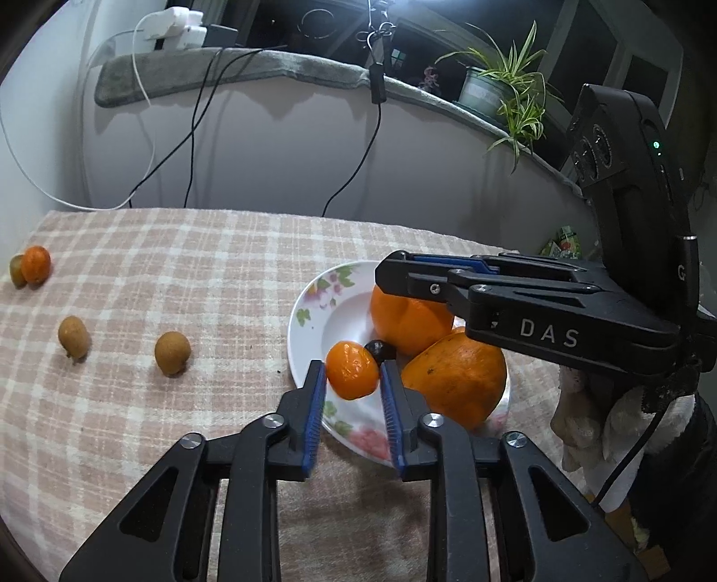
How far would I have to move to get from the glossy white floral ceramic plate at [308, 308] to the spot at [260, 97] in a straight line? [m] around 0.338 m
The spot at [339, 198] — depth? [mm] around 479 mm
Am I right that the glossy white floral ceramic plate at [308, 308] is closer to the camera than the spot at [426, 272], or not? nope
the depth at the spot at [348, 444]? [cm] around 12.8 cm
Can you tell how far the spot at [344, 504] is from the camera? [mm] around 128 mm
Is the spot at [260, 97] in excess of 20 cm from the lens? yep
